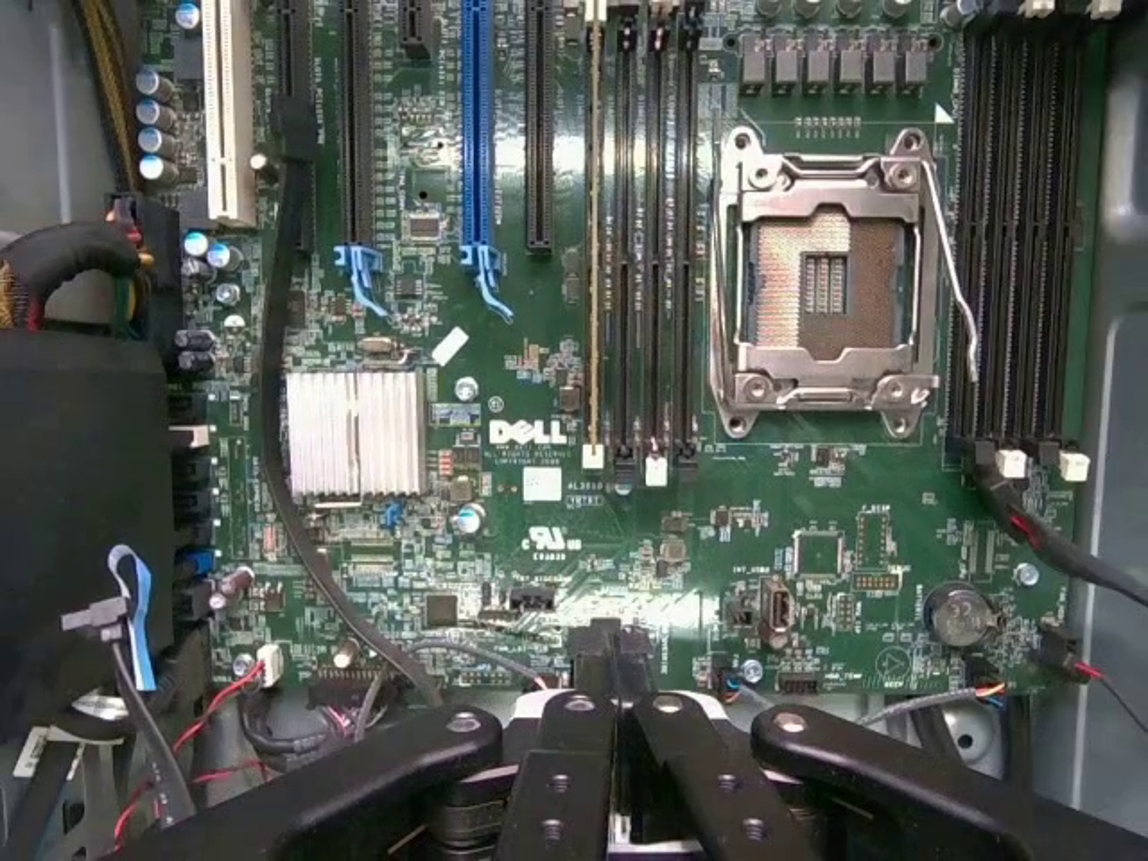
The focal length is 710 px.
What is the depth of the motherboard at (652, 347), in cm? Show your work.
Actual span ≈ 30.6 cm
Opposite edges: (183, 347), (1084, 347)
Span in pixels = 1084 - 183 = 901 px
Depth = focal length × actual span / span in pixels = 710 × 30.6 / 901 = 24.1 cm
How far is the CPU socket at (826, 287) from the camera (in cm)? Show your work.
Actual span ≈ 8.3 cm
Opposite edges: (824, 410), (830, 157)
Span in pixels = √((830 - 824)² + (410 - 157)²) = 253 px
Depth = focal length × actual span / span in pixels = 710 × 8.3 / 253 = 23.3 cm
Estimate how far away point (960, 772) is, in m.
0.089
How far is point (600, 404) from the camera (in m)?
0.241
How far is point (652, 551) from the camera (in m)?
0.247
